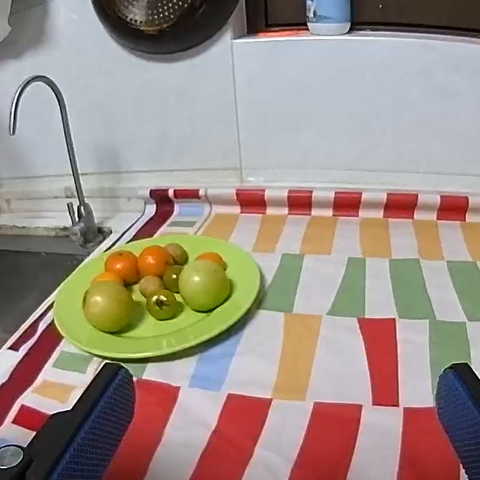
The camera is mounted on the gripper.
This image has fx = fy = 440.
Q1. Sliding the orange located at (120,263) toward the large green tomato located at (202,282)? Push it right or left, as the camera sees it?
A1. right

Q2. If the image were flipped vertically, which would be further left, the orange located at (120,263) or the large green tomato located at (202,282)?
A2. the orange

